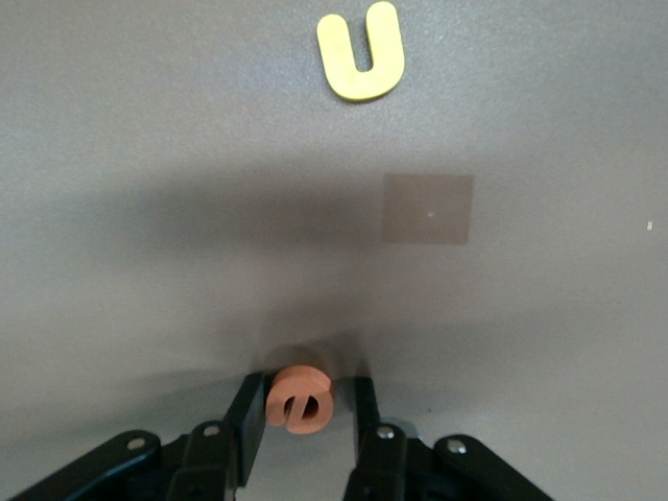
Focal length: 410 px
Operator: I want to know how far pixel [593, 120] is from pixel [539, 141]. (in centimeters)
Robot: Roughly 1.8cm
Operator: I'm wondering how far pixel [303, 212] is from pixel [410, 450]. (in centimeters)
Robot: Roughly 8.1cm
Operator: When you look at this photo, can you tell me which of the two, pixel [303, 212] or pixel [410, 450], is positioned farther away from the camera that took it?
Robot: Pixel [303, 212]
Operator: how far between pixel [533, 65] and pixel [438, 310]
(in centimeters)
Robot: Roughly 8.6cm
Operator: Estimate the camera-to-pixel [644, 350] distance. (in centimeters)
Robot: Roughly 14.9cm
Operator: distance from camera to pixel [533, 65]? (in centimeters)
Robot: Roughly 12.4cm
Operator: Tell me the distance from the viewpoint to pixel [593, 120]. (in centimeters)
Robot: Roughly 12.8cm
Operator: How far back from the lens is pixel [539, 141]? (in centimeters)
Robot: Roughly 13.0cm
